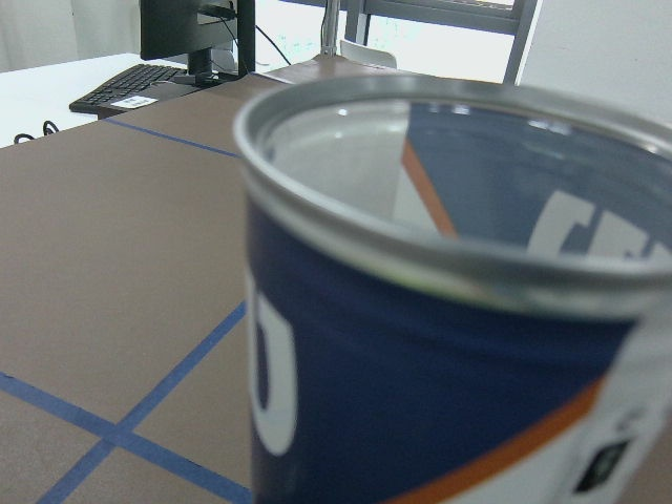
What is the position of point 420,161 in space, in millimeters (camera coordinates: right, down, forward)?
(31, -34, 180)

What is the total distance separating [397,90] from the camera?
181 mm

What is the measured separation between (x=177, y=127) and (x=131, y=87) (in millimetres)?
562

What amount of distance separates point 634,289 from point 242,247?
1.110ft

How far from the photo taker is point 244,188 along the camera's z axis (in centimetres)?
54.8

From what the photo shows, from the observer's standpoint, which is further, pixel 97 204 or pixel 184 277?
pixel 97 204

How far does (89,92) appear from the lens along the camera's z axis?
1.15m

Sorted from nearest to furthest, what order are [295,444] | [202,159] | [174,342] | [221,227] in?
[295,444]
[174,342]
[221,227]
[202,159]

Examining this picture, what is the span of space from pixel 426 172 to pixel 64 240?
358 mm

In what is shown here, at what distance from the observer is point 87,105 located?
102.4 centimetres

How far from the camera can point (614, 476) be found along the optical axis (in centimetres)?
18.7

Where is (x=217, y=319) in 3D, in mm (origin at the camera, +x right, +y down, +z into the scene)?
(-86, 48, 353)

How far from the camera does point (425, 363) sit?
121 millimetres

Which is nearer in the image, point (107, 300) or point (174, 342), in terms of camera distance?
point (174, 342)

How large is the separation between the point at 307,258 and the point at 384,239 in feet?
0.07

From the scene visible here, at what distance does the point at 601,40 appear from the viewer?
2081 mm

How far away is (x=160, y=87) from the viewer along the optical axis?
1.04 meters

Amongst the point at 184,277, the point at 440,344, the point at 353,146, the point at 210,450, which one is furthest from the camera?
the point at 184,277

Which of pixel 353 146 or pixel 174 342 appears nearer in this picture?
pixel 353 146

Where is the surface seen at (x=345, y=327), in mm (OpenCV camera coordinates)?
(3, 19, 125)

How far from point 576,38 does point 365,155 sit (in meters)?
2.38

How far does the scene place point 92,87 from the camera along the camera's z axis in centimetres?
118.5

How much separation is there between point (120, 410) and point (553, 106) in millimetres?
269
